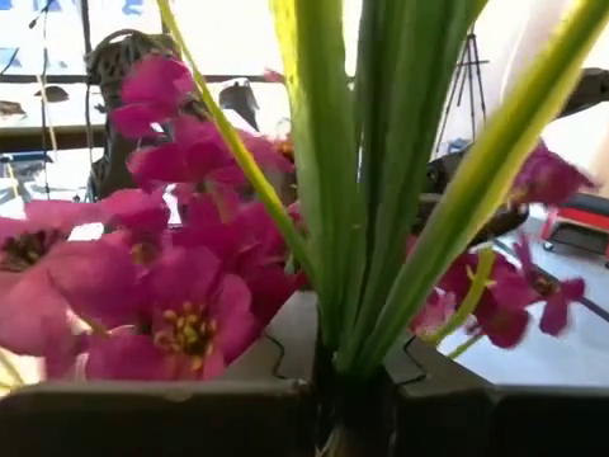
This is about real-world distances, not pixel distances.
how far is it point column 278, row 349 to point column 605, row 165
Answer:
Estimated: 344.0 cm.
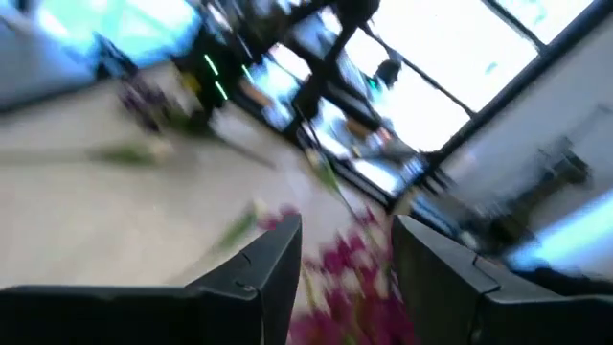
how far is it point column 475, row 84 to point column 496, row 139
Answer:
Estimated: 60.1 cm.
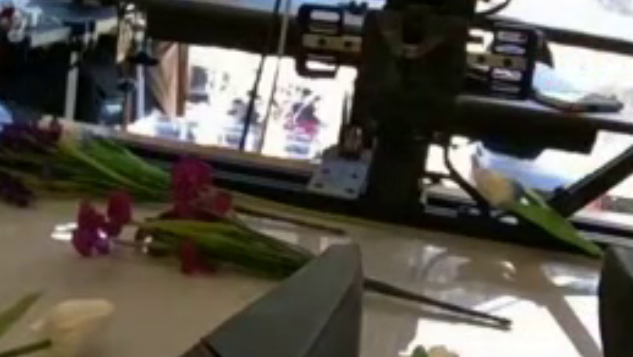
how far is it point column 306, row 323 to point column 292, row 235
Answer:
Estimated: 63.3 cm.
